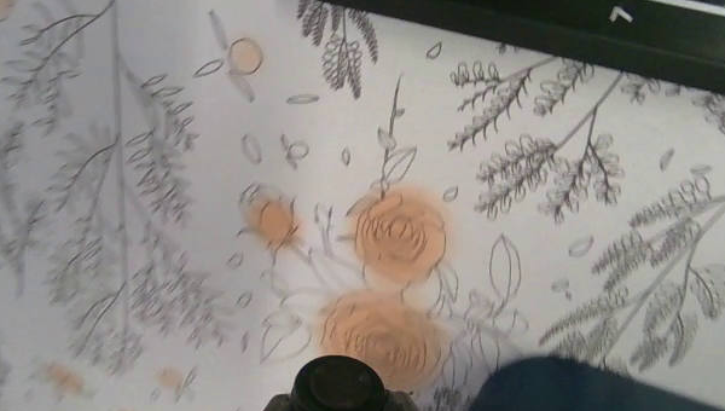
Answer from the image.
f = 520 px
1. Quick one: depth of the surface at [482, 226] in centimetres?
About 14.5 cm.
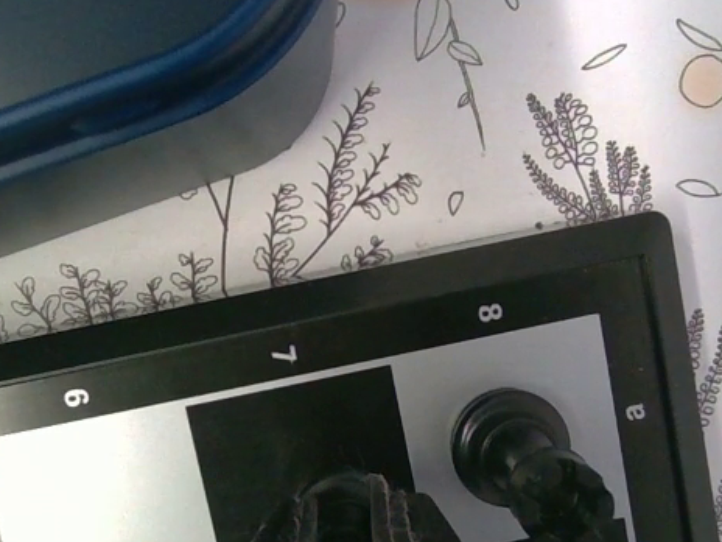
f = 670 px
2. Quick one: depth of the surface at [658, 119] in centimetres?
About 11.9 cm.
